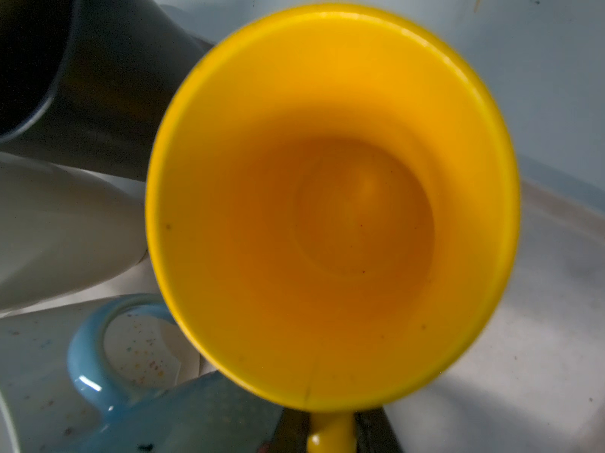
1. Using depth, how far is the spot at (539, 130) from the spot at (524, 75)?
2.9 centimeters or so.
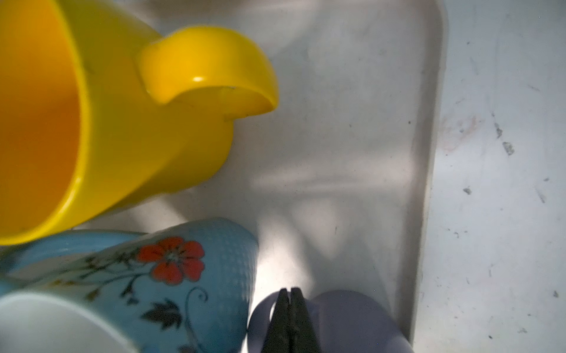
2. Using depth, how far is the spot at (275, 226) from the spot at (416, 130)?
11.2 centimeters or so.
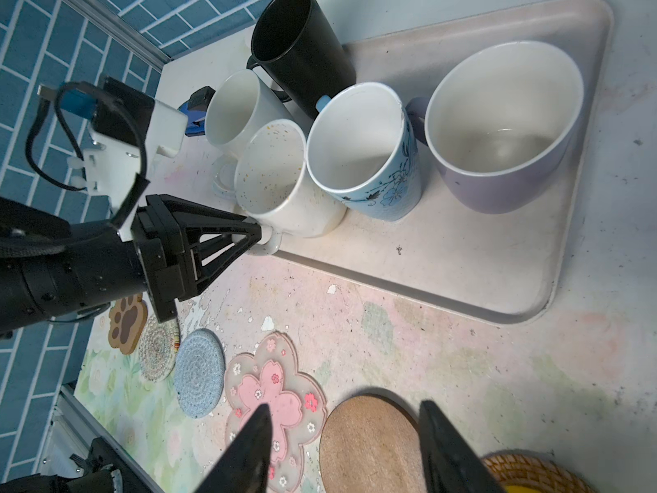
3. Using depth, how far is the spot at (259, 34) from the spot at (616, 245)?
38.3 centimeters or so.
